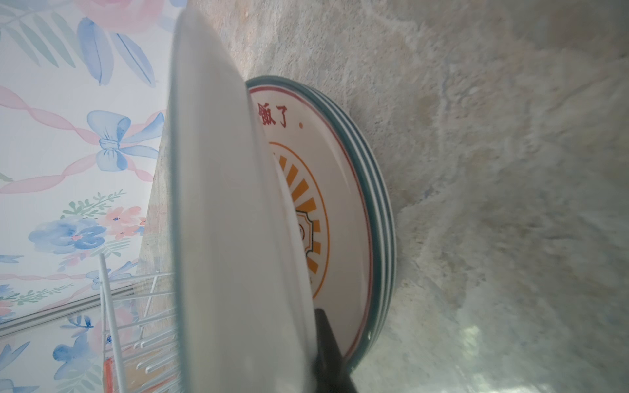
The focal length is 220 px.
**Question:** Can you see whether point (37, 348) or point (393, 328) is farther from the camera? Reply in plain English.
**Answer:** I'd go with point (37, 348).

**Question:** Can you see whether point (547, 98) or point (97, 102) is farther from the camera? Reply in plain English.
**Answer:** I'd go with point (97, 102).

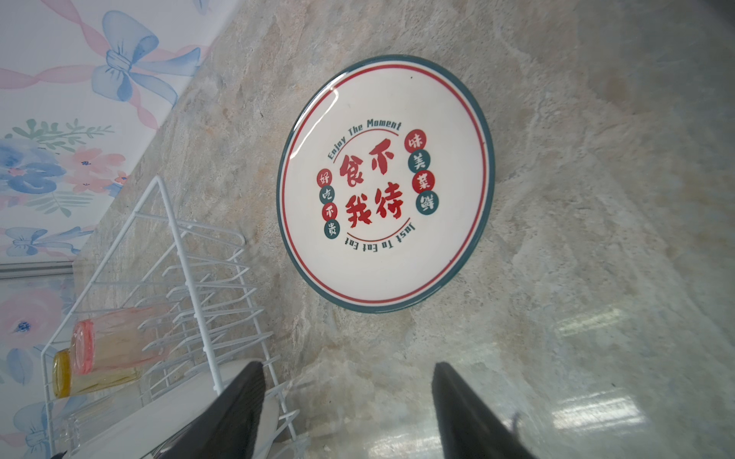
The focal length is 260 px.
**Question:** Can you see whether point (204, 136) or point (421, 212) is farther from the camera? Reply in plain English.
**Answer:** I'd go with point (204, 136).

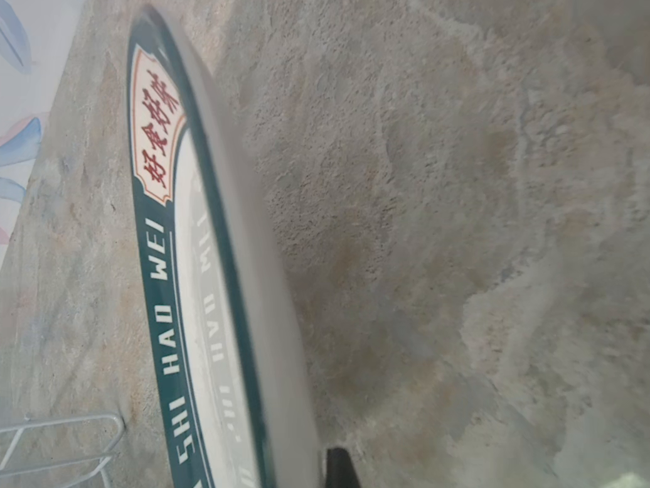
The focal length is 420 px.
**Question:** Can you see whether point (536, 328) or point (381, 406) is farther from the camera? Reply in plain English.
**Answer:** I'd go with point (381, 406).

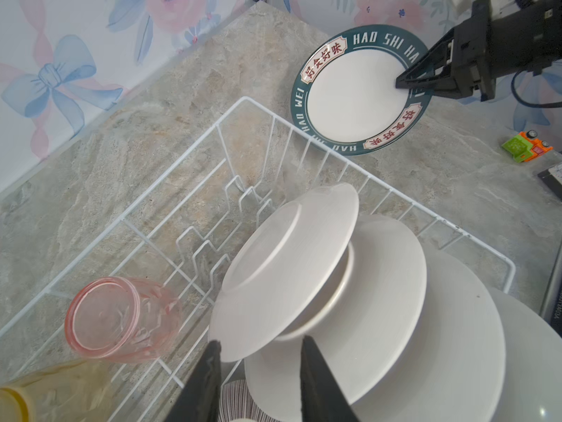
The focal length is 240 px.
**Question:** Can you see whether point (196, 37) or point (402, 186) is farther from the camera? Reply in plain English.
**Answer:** I'd go with point (196, 37).

